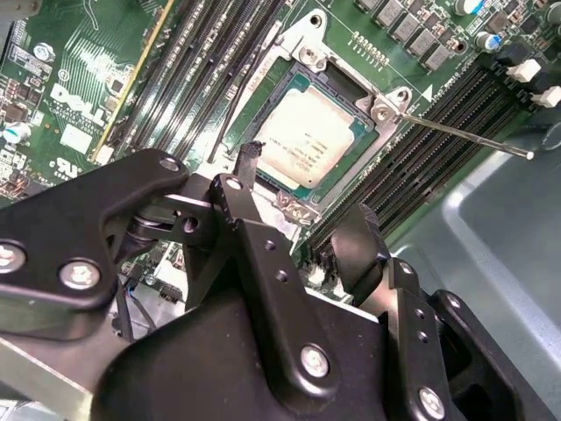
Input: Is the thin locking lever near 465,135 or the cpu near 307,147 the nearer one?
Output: The thin locking lever.
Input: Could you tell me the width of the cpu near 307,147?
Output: 4.2 centimeters.
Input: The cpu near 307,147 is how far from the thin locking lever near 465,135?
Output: 7.2 centimeters.
